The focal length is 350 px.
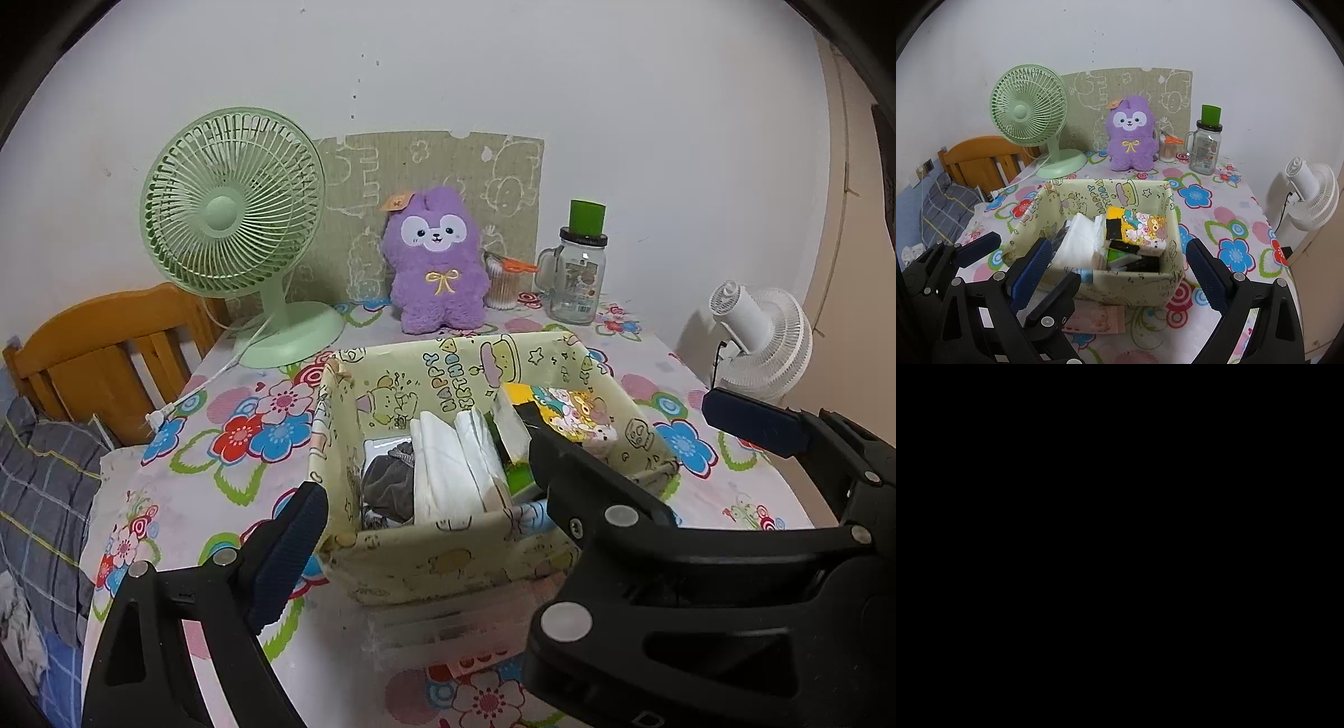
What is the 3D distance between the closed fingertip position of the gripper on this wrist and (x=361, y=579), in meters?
0.066

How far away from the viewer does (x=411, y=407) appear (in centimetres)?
27.3

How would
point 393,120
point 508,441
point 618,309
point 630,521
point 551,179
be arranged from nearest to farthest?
point 630,521, point 508,441, point 393,120, point 551,179, point 618,309

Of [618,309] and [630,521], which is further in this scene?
[618,309]

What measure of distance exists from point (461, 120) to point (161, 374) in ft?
2.401

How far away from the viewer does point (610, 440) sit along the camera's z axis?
0.204 meters

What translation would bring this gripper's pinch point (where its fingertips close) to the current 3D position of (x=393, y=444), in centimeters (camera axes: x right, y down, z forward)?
(-4.9, 1.0, 15.6)

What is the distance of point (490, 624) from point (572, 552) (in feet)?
0.217

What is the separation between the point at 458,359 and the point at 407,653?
0.209 metres

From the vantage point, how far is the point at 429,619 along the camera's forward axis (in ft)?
0.591

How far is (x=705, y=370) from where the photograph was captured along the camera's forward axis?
81.2 cm

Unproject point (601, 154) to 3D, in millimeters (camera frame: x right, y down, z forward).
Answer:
(261, -414, 457)

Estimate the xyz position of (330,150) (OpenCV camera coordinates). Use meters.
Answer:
(-0.184, -0.365, 0.404)

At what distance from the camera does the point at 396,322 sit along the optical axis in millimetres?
493

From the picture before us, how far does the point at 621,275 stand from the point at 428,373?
0.551 metres

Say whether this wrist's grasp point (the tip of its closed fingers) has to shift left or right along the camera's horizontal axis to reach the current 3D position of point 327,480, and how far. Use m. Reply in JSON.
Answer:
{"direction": "left", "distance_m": 0.062}

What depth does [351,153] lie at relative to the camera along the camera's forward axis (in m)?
0.415

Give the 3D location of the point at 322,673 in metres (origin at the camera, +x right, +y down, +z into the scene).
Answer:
(-0.079, 0.172, 0.145)

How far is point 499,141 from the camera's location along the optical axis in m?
0.435

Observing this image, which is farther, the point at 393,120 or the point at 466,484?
the point at 393,120

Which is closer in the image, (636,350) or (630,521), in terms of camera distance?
(630,521)

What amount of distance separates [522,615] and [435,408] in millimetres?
170

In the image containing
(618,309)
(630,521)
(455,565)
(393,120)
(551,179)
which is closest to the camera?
(630,521)

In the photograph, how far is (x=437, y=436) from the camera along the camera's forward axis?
21.8 centimetres

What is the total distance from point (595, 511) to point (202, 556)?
0.282 m

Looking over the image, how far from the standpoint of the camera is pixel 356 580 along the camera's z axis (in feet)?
0.453

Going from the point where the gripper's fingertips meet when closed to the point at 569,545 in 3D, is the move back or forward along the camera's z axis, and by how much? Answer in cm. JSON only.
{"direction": "forward", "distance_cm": 4.0}
